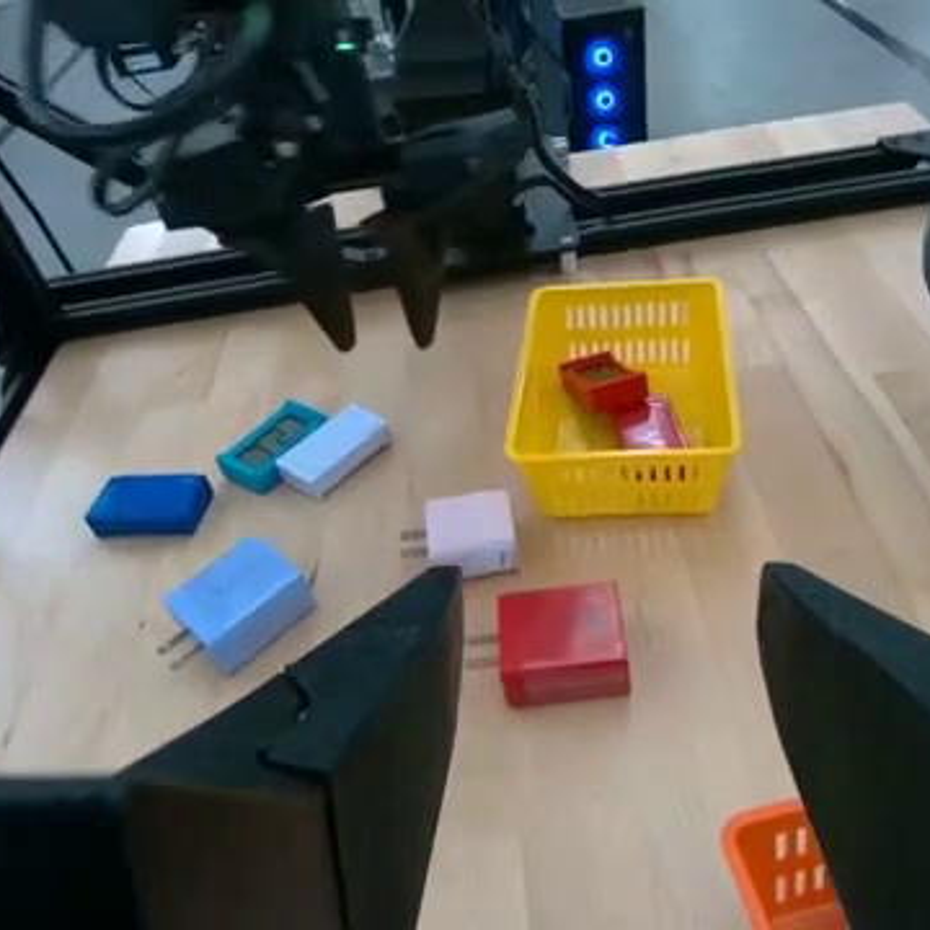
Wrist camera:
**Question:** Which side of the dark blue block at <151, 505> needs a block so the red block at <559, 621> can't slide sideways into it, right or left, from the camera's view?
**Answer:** right

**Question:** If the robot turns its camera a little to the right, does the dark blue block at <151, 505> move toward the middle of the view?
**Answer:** no

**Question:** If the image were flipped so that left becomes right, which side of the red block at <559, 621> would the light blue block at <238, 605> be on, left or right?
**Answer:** right

